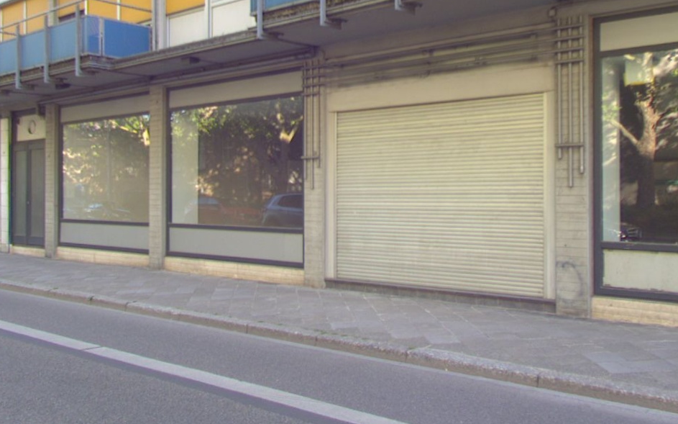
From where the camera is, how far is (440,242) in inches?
376

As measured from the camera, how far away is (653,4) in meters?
7.75

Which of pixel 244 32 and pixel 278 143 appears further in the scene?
pixel 278 143

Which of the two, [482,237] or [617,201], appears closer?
[617,201]

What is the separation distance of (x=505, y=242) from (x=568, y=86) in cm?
197

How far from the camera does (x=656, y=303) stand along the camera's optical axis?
25.8 feet

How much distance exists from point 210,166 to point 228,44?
900 cm

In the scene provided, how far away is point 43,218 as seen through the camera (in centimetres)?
1614

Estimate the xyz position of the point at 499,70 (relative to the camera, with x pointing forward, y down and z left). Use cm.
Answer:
(896, -171, -200)

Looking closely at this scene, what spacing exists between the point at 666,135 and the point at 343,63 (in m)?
10.4

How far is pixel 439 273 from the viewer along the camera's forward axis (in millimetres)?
9599

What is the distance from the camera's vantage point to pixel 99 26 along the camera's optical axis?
12.5 metres

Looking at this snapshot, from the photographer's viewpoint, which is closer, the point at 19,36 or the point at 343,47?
the point at 343,47

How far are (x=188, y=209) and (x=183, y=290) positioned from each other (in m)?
3.03

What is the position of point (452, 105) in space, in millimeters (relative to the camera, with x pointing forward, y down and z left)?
(9417, -1362, -1485)

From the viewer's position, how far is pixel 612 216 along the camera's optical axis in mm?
8433

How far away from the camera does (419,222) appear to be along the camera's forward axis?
32.2 feet

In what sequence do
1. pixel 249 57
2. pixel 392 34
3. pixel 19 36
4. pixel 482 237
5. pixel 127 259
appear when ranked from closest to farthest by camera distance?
pixel 482 237
pixel 392 34
pixel 249 57
pixel 127 259
pixel 19 36

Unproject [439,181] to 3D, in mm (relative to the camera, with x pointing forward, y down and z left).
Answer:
(9573, -393, -1327)

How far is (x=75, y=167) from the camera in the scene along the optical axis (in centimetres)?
1623

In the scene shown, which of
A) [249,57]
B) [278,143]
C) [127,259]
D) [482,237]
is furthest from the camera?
[278,143]

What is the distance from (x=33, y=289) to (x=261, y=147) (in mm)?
9821

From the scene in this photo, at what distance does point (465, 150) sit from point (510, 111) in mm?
743
